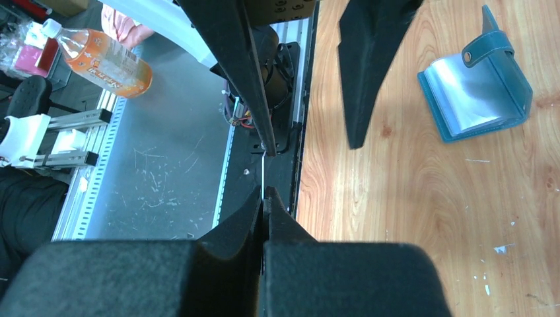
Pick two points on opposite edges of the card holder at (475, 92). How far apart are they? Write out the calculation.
Actual span: about 9.8 cm
Edges: (426, 100), (514, 59)
Span in pixels = sqrt((514 - 426)^2 + (100 - 59)^2) = 97 px
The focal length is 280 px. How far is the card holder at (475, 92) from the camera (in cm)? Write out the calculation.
Depth = focal length * actual span / span in pixels = 280 * 9.8 / 97 = 28.3 cm
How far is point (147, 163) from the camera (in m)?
0.57
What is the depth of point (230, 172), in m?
0.46
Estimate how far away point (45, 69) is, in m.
2.80
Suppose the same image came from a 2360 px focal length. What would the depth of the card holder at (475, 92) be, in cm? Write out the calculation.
Depth = focal length * actual span / span in pixels = 2360 * 9.8 / 97 = 238.4 cm
